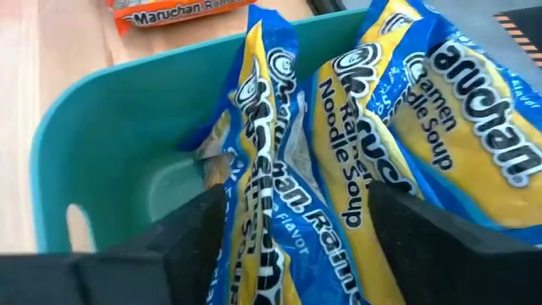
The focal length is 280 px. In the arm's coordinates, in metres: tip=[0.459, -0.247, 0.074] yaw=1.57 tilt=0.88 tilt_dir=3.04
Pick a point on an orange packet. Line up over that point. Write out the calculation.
Orange packet: pixel (136, 13)
Where the gripper would land: (292, 209)
Error right in the picture ≈ -0.109 m
Error up in the picture ≈ 0.155 m
Picture right, in the arm's axes = (cos(yaw), sin(yaw)) = (cos(1.57), sin(1.57)) = (0.001, 1.000)
Picture up, in the arm's axes = (-sin(yaw), cos(yaw)) = (-1.000, 0.001)
Move = error right × picture right + error up × picture up = -0.109 × (0.001, 1.000) + 0.155 × (-1.000, 0.001) = (-0.155, -0.109) m
New position = tip + move = (0.459, -0.247) + (-0.155, -0.109) = (0.304, -0.356) m
Distance to move = √((-0.155)² + (-0.109)²) = 0.189 m
Lined up before the move (within 0.02 m)? 0.189 ≥ 0.02, so no
